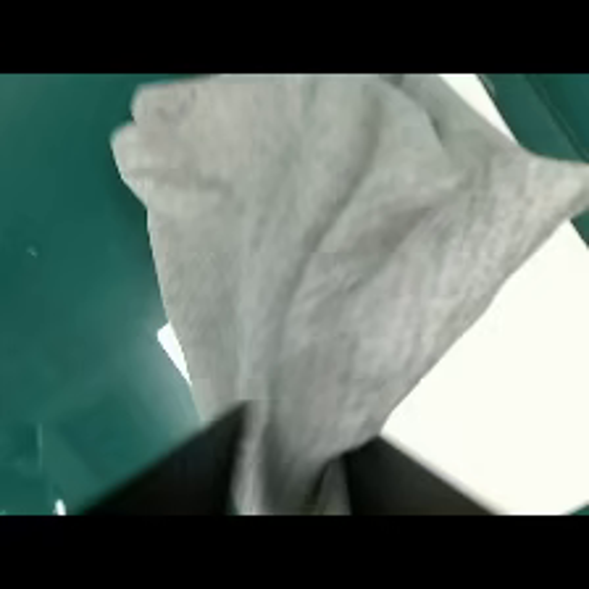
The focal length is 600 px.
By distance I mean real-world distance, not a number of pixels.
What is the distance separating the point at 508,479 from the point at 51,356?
0.334 m

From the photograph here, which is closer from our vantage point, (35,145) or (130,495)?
(130,495)

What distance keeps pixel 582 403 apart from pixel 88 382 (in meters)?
0.338

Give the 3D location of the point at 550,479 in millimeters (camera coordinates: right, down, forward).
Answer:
(201, 104, 412)

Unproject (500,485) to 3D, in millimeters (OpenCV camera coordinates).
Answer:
(170, 110, 419)

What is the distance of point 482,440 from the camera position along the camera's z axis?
417mm

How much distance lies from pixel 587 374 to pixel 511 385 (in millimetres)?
47

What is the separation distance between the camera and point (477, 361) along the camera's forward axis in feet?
1.336

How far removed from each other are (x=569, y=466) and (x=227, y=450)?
1.172ft

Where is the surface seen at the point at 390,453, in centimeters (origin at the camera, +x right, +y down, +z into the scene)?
(2.8, 2.7, 12.7)

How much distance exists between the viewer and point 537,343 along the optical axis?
39.7 centimetres

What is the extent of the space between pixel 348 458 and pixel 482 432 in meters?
0.319

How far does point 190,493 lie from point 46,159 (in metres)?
0.355

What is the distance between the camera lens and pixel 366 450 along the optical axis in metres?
0.130

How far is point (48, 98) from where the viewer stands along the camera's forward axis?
0.402m

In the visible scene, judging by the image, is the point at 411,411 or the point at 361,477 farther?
the point at 411,411

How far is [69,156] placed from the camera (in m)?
0.405

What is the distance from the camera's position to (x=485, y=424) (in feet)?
1.359

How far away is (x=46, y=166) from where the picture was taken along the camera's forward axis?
1.344 feet

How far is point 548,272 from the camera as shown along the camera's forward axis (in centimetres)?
38.7
